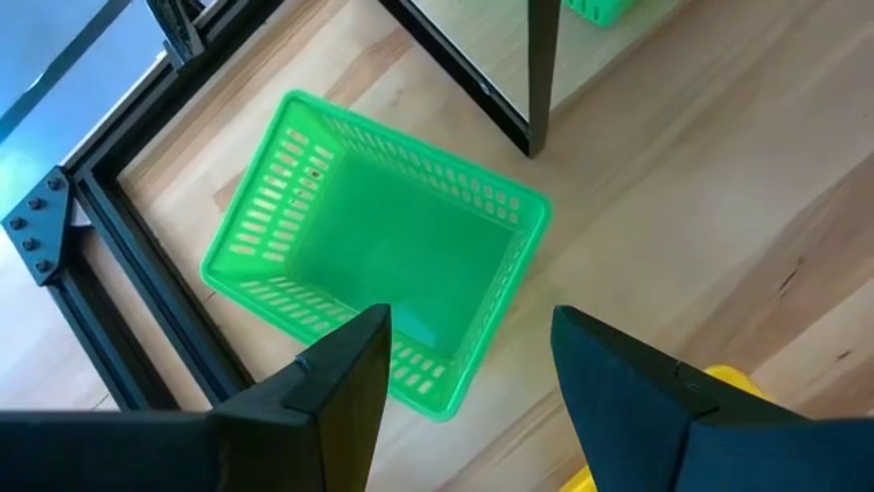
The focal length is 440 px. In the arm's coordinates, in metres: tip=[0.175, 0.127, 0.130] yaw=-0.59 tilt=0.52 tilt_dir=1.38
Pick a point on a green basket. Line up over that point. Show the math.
Green basket: pixel (372, 220)
Going straight down, the gripper lands at: (516, 315)
Offset right in the image ≈ -0.086 m
Offset up in the image ≈ 0.058 m
Image right, in the arm's axes = (cos(yaw), sin(yaw)) = (cos(-0.59), sin(-0.59)) = (0.831, -0.556)
Image up, in the arm's axes = (-sin(yaw), cos(yaw)) = (0.556, 0.831)
Move = offset right * image right + offset up * image up = -0.086 * (0.831, -0.556) + 0.058 * (0.556, 0.831) = (-0.039, 0.096) m
New position = tip + move = (0.175, 0.127) + (-0.039, 0.096) = (0.136, 0.223) m
Length of the move = sqrt((-0.039)^2 + 0.096^2) = 0.104 m
Lined up before the move (within 0.02 m)? 0.104 >= 0.02, so no
